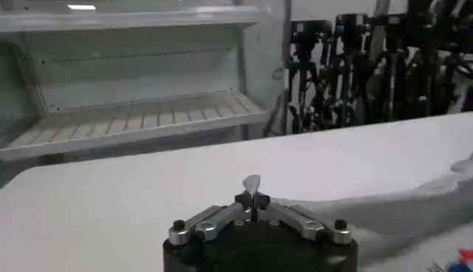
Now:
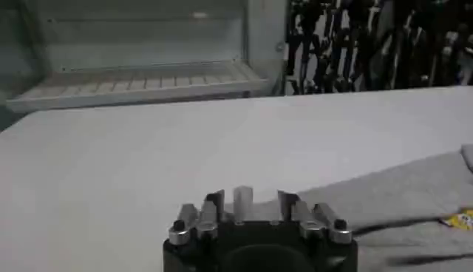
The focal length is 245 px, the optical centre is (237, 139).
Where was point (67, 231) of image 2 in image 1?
out of view
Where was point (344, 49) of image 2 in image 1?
[341, 75]
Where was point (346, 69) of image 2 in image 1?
[343, 93]
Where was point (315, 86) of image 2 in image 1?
[315, 113]
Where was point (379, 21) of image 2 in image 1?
[371, 44]
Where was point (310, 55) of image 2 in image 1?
[308, 84]
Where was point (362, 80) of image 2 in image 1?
[360, 102]
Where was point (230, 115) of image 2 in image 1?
[236, 163]
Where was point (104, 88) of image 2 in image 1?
[99, 130]
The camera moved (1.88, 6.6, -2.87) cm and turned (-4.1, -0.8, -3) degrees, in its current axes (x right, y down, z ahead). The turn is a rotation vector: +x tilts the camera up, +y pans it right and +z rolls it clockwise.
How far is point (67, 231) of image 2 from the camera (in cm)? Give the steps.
In image 1: out of view, so can't triangulate
Estimated depth ≈ 26.3 cm
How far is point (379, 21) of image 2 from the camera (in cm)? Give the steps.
In image 1: (371, 44)
Lens distortion: small
Without the rotation = (371, 44) rotated by (4.1, 0.8, 3) degrees = (385, 30)
Disparity in y = 30 - 21 = 9 px, too small to triangulate
Estimated depth ≈ 135.1 cm
